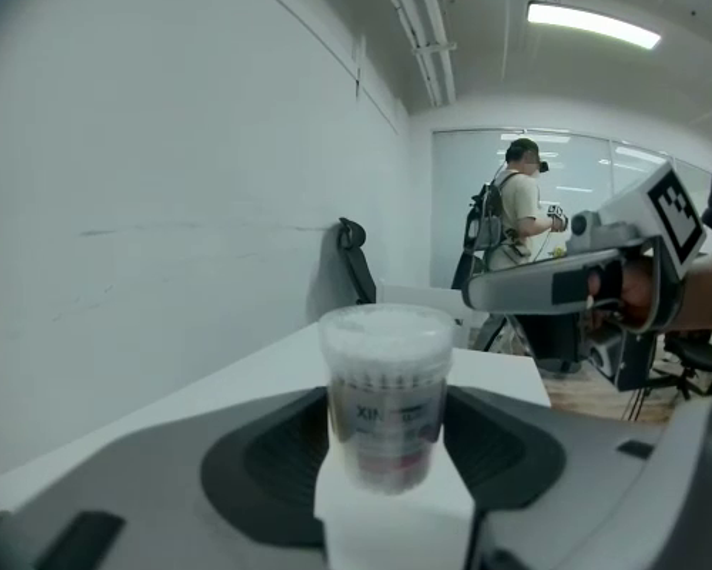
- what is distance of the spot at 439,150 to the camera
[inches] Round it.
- About 87 inches.
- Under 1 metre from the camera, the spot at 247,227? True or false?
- True.
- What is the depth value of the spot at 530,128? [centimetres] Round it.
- About 166 centimetres.
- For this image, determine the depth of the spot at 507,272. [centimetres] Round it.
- About 11 centimetres.
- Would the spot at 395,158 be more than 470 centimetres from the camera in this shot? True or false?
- False.
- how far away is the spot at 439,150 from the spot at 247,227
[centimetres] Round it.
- About 246 centimetres.
